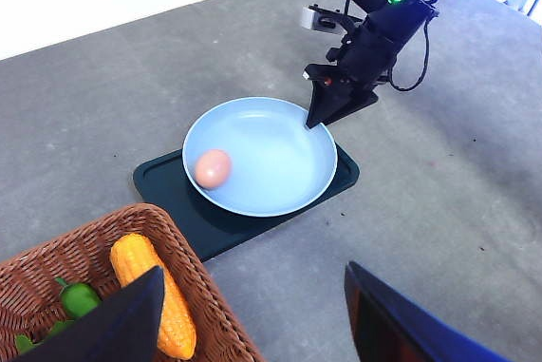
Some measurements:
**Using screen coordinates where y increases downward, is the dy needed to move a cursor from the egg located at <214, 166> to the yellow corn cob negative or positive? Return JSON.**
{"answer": "positive"}

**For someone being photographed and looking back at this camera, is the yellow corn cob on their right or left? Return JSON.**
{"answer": "right"}

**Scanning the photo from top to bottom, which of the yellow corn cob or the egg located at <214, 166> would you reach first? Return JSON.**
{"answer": "the egg"}

